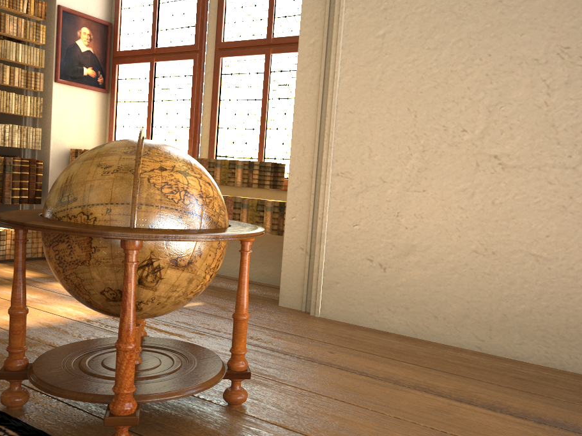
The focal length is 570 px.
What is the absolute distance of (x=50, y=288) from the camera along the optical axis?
18.5 ft

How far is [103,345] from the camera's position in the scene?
3168 millimetres

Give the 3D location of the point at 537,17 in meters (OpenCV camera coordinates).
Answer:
(1.85, -1.50, 4.26)

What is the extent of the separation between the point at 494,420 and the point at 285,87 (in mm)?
4594

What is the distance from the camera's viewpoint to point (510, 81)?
4.36 metres

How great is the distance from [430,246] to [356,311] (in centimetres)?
92

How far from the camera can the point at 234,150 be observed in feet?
23.2

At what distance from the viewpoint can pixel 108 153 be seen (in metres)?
2.62

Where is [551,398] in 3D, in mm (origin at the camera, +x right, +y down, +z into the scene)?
(1643, 1142, 3531)

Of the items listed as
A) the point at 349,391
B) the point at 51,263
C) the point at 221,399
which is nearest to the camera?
the point at 51,263

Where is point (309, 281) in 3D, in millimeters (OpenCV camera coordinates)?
(180, 619, 5466)

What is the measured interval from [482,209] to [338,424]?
2317 millimetres

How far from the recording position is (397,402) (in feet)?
10.7

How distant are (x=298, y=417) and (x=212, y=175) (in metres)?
3.93

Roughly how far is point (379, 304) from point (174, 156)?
2.83 metres

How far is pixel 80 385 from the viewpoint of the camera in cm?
256

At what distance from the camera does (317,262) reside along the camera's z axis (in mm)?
5314

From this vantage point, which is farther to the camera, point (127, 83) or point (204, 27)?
point (127, 83)

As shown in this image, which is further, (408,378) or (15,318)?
(408,378)

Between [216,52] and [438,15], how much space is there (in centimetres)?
329

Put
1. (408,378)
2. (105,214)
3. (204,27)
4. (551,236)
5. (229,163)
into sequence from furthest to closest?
1. (204,27)
2. (229,163)
3. (551,236)
4. (408,378)
5. (105,214)

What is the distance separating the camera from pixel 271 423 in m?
2.87

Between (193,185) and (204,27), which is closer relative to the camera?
(193,185)
